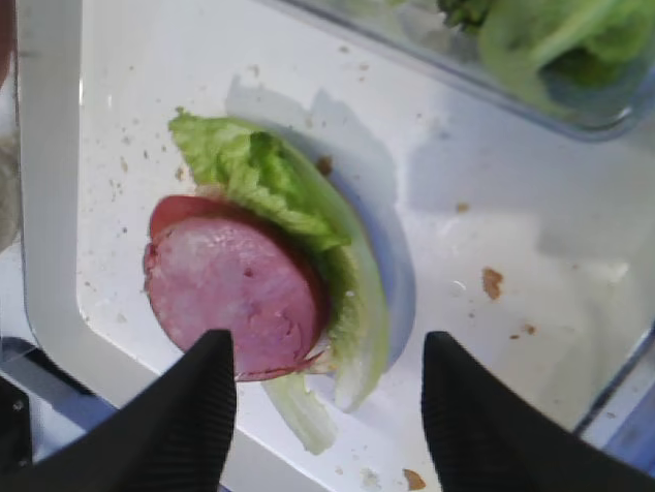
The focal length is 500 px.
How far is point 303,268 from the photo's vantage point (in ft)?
0.554

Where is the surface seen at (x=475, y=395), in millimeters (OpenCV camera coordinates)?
(26, 26, 88)

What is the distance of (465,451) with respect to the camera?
3.52 inches

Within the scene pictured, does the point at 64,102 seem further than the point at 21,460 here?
No

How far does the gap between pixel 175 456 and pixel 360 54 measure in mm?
132

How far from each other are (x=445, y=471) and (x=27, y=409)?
17.05 inches

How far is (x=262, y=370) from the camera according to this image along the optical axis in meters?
0.187

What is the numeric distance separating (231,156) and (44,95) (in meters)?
0.105

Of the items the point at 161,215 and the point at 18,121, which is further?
the point at 18,121

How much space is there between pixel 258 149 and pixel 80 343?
0.646 feet

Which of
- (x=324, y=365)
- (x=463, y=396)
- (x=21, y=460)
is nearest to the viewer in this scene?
(x=463, y=396)

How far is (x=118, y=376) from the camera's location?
28.1 cm

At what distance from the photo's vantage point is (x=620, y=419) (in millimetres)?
175

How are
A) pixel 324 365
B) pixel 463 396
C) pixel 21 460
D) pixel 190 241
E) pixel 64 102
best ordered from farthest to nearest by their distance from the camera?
1. pixel 21 460
2. pixel 64 102
3. pixel 324 365
4. pixel 190 241
5. pixel 463 396

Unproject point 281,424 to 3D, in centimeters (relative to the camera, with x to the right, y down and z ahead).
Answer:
(-2.3, 8.8, 25.2)

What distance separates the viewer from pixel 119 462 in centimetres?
7.0

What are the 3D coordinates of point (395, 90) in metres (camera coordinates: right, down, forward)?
(0.022, -0.051, 0.164)

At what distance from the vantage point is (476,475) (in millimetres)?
84

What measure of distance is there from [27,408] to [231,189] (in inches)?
14.32

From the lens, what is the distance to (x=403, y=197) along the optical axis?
6.96 inches

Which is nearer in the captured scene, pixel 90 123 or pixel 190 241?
pixel 190 241

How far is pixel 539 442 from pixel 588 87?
86 mm

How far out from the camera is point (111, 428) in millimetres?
79
